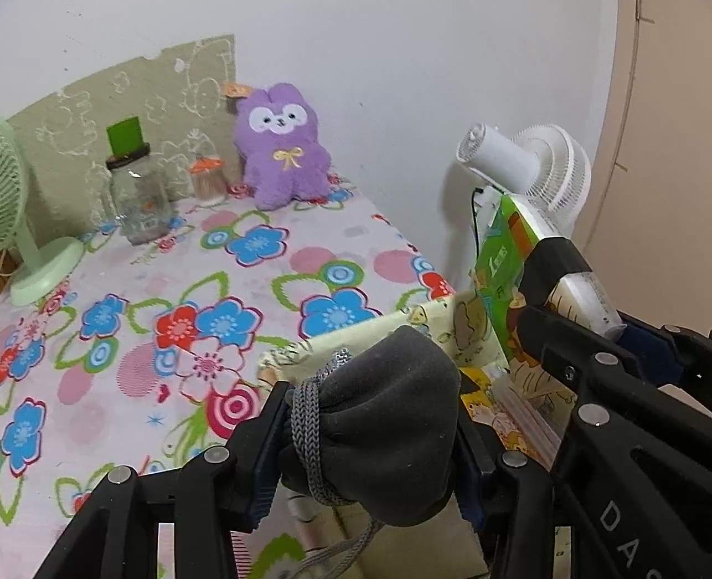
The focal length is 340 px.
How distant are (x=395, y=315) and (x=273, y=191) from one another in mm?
361

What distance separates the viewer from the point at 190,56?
0.416 m

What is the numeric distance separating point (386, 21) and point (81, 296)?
677mm

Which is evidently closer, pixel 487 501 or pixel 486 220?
pixel 487 501

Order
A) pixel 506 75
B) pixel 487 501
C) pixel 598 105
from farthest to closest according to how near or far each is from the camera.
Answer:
pixel 598 105
pixel 506 75
pixel 487 501

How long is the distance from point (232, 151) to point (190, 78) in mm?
162

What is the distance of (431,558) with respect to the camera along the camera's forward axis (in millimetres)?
125

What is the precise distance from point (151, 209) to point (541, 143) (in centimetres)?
72.5

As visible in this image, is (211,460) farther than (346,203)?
No

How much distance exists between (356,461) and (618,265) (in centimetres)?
118.1

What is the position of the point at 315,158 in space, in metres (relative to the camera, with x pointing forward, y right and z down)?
(0.492, -0.062, -0.200)

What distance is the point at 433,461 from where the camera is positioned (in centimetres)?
7.4

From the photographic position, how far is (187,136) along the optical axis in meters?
0.500

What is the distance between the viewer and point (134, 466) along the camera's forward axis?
198 mm

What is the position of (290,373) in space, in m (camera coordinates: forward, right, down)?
(0.168, -0.033, 0.042)

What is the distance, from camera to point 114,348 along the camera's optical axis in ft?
0.950

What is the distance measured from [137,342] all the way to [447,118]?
2.332 feet

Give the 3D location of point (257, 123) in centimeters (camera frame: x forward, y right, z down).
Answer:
(46.3, -15.0, -25.4)

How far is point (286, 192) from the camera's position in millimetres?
483

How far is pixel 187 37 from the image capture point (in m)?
0.392

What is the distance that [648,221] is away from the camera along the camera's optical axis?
72.2cm

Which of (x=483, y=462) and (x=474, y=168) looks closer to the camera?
(x=483, y=462)

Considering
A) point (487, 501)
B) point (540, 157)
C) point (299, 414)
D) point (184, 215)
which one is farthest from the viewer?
point (540, 157)
